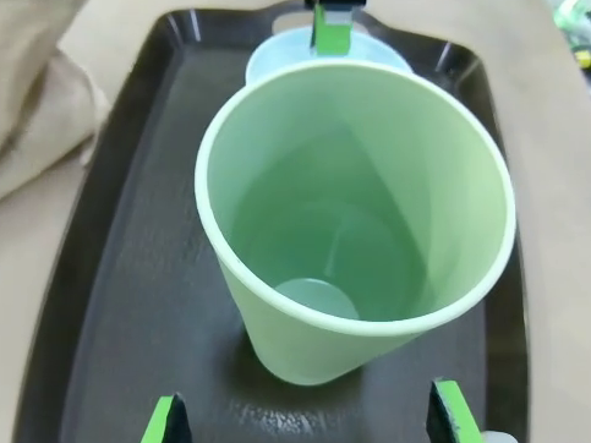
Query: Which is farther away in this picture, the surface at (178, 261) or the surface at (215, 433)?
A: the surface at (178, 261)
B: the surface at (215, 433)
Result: A: the surface at (178, 261)
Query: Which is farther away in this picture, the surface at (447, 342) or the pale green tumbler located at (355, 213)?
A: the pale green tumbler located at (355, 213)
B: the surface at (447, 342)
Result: B: the surface at (447, 342)
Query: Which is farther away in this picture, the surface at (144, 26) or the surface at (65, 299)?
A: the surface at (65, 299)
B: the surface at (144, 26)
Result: B: the surface at (144, 26)
